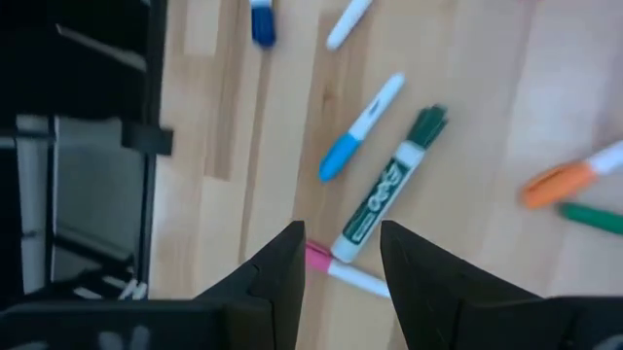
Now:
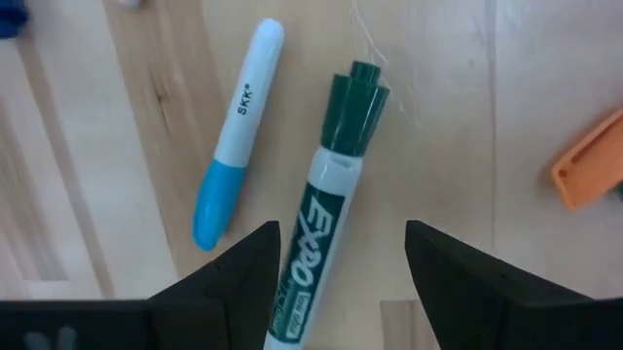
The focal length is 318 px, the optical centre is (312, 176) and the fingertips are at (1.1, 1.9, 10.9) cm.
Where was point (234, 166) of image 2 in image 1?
[356, 138]
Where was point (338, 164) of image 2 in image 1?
[411, 151]
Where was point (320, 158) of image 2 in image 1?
[403, 146]
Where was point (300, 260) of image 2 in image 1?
[375, 195]
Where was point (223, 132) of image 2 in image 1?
[357, 121]
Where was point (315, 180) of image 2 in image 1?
[397, 156]
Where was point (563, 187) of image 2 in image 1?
[527, 196]
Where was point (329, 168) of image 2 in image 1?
[406, 152]
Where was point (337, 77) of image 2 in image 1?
[424, 109]
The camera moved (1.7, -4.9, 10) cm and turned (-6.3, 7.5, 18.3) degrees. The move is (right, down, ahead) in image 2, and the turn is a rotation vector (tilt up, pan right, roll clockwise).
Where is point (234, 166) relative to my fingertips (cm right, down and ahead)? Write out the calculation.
Same point in image 1: (356, 138)
Lens distortion: small
With the camera's turn undone = (356, 138) rotated by (6.3, -7.5, -18.3) degrees = (295, 97)
Shift in y = 97 − 166 = -69 px
Pixels from centre = 97 − 176 = -79 px
Depth = (focal length × move down − pixels from centre × move ahead) ÷ shift = (318 × (-4.9) − (-79) × 10) ÷ (-69) = (-1558.2 − (-790)) ÷ (-69) = -768.2 ÷ (-69) = 11.1 cm
Right of the camera = (x − centre x) × depth ÷ focal length = (234 − 312) × 11.1 ÷ 318 = -2.7 cm
Down from the camera = (y − centre y) × depth ÷ focal length = (166 − 176) × 11.1 ÷ 318 = -0.3 cm
From the fingertips = (right, down, depth) − fingertips = (-2.7, -0.3, 11.1) − (1.1, 1.9, 10.9) = (-3.8, -2.2, 0.2) cm
Between the fingers? no
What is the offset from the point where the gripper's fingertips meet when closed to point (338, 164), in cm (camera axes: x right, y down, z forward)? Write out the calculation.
Same point in image 1: (411, 151)
Lens distortion: small
With the camera's turn undone = (411, 151) rotated by (6.3, -7.5, -18.3) degrees = (351, 94)
Shift in y = 94 − 164 = -70 px
Pixels from centre = 94 − 176 = -82 px
Depth = (focal length × move down − pixels from centre × move ahead) ÷ shift = (318 × (-4.9) − (-82) × 10) ÷ (-70) = (-1558.2 − (-820)) ÷ (-70) = -738.2 ÷ (-70) = 10.5 cm
Right of the camera = (x − centre x) × depth ÷ focal length = (338 − 312) × 10.5 ÷ 318 = 0.9 cm
Down from the camera = (y − centre y) × depth ÷ focal length = (164 − 176) × 10.5 ÷ 318 = -0.4 cm
From the fingertips = (right, down, depth) − fingertips = (0.9, -0.4, 10.5) − (1.1, 1.9, 10.9) = (-0.2, -2.3, -0.4) cm
Between the fingers? no
